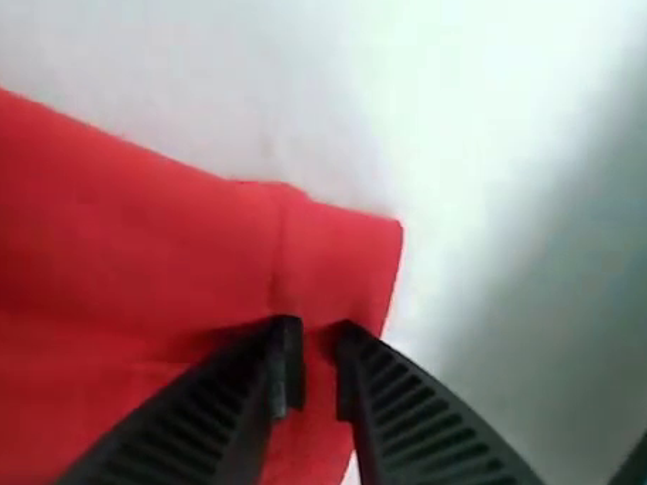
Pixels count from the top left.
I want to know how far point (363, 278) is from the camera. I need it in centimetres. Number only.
11.5
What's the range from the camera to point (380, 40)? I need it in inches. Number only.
4.0
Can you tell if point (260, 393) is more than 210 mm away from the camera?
no
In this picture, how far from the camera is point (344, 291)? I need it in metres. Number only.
0.116
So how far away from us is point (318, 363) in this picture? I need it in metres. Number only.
0.122
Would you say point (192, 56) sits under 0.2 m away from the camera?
yes
